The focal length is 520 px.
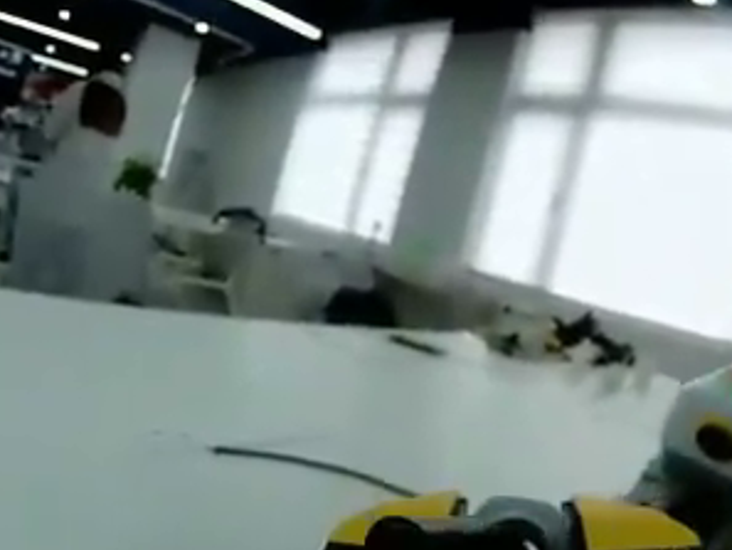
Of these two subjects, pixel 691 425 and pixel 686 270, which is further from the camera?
pixel 686 270

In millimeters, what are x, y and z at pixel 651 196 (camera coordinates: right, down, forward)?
(1375, -391, 2236)

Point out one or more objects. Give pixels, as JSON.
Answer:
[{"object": "small grey cable gland", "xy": [508, 543]}]

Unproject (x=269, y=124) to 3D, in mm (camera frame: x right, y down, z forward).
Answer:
(-929, -1344, 4607)

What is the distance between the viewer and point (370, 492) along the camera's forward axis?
58.8 centimetres

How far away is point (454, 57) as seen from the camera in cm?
322.5

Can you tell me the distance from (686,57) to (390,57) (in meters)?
2.16

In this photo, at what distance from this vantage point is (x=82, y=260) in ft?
4.18

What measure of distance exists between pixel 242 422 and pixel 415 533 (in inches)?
26.11

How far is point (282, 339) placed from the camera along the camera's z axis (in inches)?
47.44

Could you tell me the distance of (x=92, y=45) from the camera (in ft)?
16.06

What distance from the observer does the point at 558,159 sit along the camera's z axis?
2.63 m

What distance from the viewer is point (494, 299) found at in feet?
9.25

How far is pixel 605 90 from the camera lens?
2458mm

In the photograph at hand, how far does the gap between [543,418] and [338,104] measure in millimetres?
3429

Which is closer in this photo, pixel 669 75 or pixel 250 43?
pixel 669 75

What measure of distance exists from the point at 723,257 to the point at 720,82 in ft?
2.97

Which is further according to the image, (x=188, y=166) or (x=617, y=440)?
(x=188, y=166)
